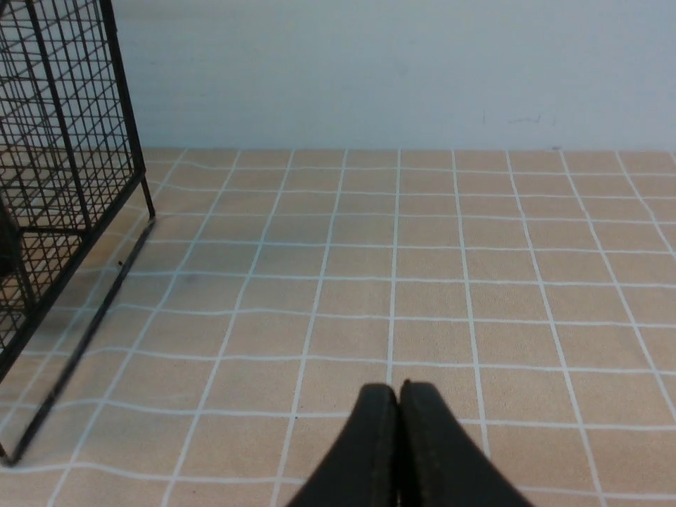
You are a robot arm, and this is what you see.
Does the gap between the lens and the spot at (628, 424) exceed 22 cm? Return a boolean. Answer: True
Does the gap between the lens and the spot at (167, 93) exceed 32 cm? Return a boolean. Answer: True
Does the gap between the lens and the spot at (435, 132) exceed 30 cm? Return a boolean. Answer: True
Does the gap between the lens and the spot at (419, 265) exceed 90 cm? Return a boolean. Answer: False
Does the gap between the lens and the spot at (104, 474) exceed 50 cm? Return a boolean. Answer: False
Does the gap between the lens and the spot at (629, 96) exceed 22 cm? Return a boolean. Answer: True
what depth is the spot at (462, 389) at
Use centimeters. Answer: It's about 33.8 cm away.
